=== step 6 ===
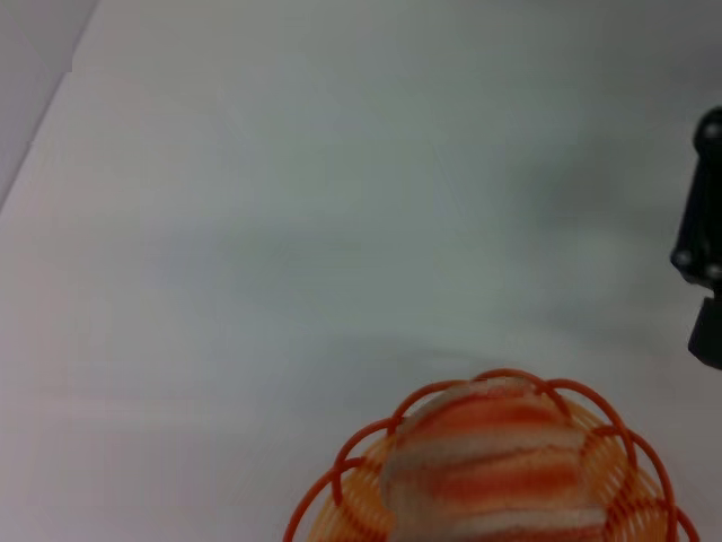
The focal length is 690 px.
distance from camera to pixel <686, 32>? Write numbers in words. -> Forty-two centimetres
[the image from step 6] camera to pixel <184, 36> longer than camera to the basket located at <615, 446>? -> Yes
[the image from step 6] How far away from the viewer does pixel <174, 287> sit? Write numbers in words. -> Thirty-nine centimetres
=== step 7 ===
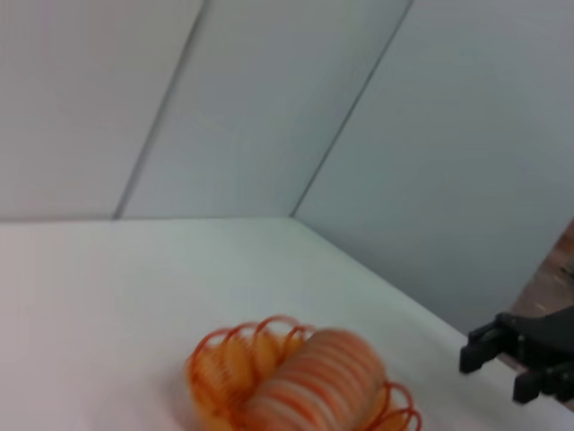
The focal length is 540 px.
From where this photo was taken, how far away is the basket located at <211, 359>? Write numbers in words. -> Thirty-eight centimetres
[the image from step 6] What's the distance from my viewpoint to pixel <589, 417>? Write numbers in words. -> Thirty-one centimetres
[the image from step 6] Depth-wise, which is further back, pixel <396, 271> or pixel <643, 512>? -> Pixel <396, 271>
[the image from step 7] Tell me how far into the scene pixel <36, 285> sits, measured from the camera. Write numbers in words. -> Forty-one centimetres
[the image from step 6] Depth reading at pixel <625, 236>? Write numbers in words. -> Thirty-five centimetres
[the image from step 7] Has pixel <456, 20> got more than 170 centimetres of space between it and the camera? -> No
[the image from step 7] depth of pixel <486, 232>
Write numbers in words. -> Eighty-four centimetres
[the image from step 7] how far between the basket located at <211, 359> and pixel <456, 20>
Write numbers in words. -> Sixty-seven centimetres
